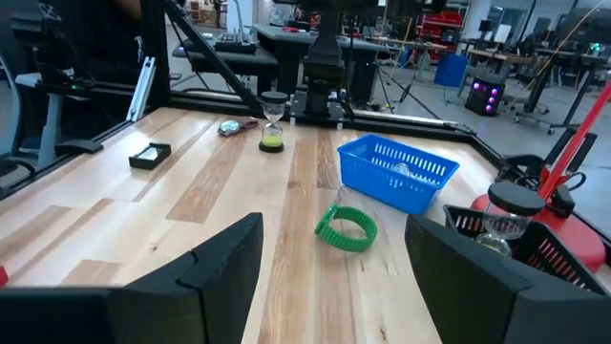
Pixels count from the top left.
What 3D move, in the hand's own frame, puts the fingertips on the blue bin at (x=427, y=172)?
181 mm right, then 114 mm down, then 366 mm forward.

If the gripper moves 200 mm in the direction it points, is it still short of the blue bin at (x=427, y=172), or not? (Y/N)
Y.

